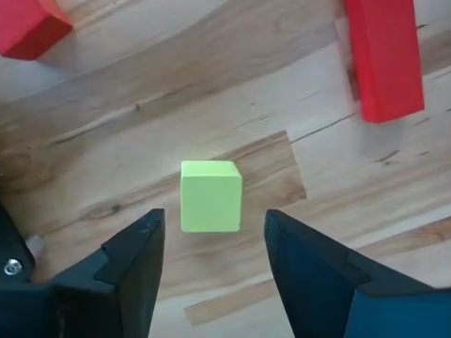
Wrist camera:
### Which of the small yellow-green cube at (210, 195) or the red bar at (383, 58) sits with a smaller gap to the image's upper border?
the red bar

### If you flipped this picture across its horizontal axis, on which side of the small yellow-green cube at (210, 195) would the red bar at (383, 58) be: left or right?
right

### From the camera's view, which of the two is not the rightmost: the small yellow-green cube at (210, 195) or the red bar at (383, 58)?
the small yellow-green cube

